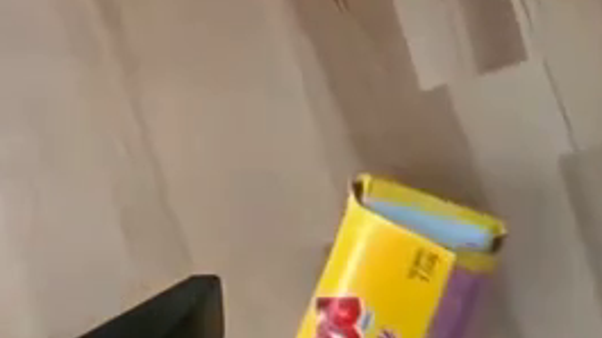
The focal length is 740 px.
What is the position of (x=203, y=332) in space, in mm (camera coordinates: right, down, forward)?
(-12, 21, 98)

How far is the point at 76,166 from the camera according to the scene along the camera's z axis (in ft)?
1.035

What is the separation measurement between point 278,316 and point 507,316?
0.093 metres

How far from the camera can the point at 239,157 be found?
1.000 ft

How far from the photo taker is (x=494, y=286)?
0.291 m

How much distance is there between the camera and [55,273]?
317mm

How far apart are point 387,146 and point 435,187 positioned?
0.083 ft

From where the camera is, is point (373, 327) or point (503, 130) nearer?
point (373, 327)

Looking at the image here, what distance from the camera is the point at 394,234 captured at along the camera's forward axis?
0.170 meters

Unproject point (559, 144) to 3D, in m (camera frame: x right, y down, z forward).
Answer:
(0.104, -0.010, 0.286)

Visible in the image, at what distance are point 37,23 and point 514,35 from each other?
0.195 meters

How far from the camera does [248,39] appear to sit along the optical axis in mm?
303

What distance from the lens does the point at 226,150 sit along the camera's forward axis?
30.6 centimetres

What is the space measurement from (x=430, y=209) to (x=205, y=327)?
85mm

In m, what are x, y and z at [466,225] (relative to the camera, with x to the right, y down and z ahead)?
(0.039, 0.013, 0.171)

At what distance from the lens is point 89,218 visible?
1.033 feet

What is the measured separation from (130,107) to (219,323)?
0.215 m

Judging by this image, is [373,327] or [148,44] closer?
[373,327]

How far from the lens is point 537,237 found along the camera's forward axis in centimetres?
28.8

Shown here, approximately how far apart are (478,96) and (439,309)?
14.1cm
